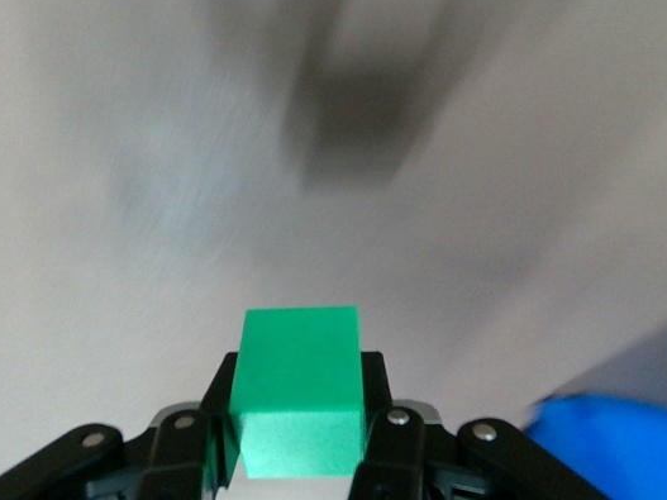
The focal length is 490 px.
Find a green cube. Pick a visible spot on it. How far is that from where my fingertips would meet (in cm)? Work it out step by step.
Where the fingertips would meet: pixel (303, 376), depth ≈ 16.4 cm
Green cube: pixel (298, 393), depth ≈ 12.4 cm
Ahead = object depth - fingertip depth = 12.4 - 16.4 = -4.0 cm
Right of the fingertips ≈ 0.1 cm
Down from the fingertips ≈ -1.0 cm
Total distance = √(ahead² + right² + down²) = √((-4.0)² + 0.1² + (-1.0)²) = 4.1 cm
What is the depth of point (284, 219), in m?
0.221
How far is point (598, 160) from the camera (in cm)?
20.7
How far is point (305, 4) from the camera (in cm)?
15.8
